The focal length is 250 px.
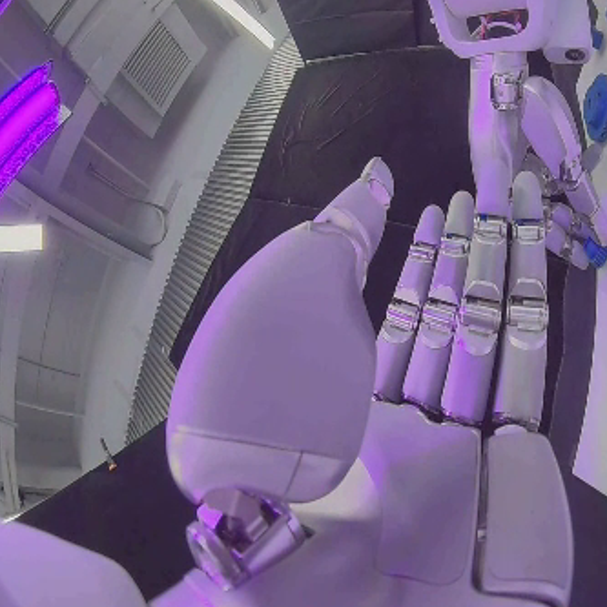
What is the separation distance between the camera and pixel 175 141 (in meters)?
1.812

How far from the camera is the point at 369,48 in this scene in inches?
39.38

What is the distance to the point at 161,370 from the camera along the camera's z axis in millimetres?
1348

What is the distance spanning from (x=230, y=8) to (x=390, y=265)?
5.610ft

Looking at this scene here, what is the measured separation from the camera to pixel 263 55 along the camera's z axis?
167.2 centimetres

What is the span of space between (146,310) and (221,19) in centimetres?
226.0

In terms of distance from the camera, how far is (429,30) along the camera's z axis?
801 mm

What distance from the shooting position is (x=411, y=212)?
755 millimetres

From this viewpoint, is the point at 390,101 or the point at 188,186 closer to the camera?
the point at 390,101

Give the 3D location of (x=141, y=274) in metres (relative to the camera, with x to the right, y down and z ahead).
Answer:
(-1.223, -0.133, 1.679)

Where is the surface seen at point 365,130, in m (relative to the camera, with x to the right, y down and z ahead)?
(0.249, -0.590, 0.919)

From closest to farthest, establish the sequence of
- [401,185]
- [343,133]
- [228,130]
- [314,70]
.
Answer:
[401,185] < [343,133] < [314,70] < [228,130]

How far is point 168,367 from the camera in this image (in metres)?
1.317

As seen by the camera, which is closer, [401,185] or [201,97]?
[401,185]

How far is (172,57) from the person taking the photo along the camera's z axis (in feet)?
5.298

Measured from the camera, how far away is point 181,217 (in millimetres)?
1615

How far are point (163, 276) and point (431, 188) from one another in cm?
162.8

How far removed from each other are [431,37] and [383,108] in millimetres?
476

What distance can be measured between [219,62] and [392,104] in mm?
2011

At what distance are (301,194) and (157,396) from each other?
1.208 meters

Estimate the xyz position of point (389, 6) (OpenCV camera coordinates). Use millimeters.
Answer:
(357, -1132, 775)

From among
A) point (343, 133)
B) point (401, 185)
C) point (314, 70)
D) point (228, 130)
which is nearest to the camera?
point (401, 185)

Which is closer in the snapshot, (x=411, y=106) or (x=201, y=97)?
(x=411, y=106)
